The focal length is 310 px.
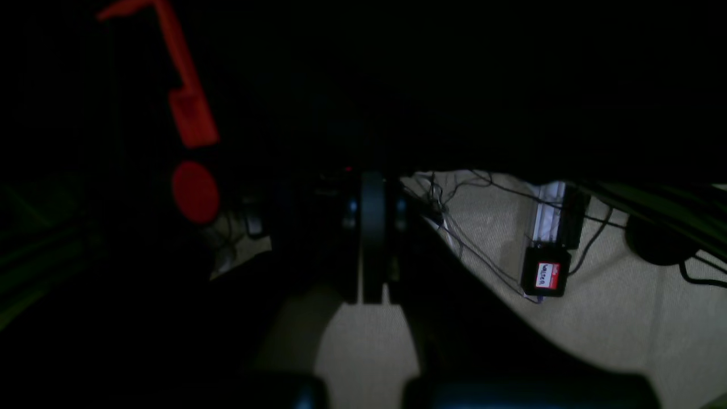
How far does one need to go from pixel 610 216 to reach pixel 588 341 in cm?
40.0

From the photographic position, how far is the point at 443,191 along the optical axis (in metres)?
0.85

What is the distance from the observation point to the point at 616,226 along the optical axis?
2.747 ft

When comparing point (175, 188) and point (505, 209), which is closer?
point (175, 188)

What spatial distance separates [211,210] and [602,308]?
1133 mm

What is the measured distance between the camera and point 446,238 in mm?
907

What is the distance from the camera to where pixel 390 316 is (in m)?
1.00

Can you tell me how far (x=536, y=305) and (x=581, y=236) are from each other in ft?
0.81

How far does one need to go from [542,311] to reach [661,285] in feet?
1.07

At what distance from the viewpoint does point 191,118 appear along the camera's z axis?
125mm

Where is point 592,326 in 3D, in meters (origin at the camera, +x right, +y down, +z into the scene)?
(0.676, 0.361, 0.928)

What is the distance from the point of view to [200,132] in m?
0.13

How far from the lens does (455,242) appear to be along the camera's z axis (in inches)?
35.79

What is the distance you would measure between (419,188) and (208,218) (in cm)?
77.5

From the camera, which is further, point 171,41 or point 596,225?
point 596,225

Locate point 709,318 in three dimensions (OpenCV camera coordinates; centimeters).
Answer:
(99.1, 32.3, 87.5)

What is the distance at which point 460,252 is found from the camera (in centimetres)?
91.5

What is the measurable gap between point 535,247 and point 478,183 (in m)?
0.23

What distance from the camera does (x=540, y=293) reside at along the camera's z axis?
831 mm

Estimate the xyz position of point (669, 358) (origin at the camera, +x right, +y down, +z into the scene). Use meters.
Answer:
(0.917, 0.459, 0.923)

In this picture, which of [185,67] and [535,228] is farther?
[535,228]
